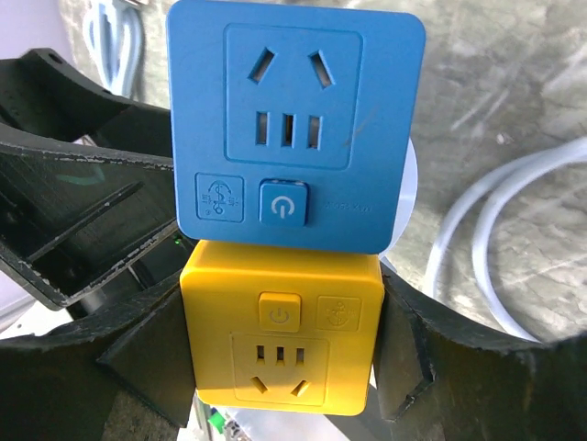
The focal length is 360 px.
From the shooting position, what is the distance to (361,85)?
0.080 meters

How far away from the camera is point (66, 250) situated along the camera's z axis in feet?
0.470

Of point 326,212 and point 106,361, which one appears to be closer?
point 106,361

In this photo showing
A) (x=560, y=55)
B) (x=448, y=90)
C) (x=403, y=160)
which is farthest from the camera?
(x=448, y=90)

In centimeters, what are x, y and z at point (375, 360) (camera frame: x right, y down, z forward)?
(2.6, 4.8, 12.3)

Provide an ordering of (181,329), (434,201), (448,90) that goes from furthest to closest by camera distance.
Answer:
(434,201) → (448,90) → (181,329)

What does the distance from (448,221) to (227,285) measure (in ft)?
0.453

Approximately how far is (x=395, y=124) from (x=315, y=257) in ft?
0.141

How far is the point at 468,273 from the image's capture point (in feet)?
0.678

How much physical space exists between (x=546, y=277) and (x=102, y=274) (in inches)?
8.08

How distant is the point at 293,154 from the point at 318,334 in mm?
54

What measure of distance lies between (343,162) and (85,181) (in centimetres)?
10.6

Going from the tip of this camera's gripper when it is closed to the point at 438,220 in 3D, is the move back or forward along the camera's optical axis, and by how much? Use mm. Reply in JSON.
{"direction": "forward", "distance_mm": 55}

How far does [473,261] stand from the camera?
197mm

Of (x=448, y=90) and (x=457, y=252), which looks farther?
(x=457, y=252)

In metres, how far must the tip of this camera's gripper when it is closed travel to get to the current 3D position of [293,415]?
0.431

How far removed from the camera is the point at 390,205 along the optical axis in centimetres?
9.1

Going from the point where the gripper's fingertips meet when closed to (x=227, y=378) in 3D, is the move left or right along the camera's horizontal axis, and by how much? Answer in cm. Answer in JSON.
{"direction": "left", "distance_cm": 1.9}

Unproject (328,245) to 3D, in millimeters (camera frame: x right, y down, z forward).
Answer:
(8, 7, 96)

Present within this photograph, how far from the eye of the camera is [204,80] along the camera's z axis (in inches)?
3.27

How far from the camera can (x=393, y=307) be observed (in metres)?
0.097

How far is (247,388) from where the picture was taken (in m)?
0.118

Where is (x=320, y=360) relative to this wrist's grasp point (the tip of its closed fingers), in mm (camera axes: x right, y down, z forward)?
(12, 25, -38)

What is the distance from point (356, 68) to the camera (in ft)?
0.259

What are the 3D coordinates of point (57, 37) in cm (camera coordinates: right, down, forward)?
(-32.9, -24.5, 48.2)

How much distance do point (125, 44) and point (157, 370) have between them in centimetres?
33.0

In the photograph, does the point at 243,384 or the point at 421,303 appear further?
the point at 243,384
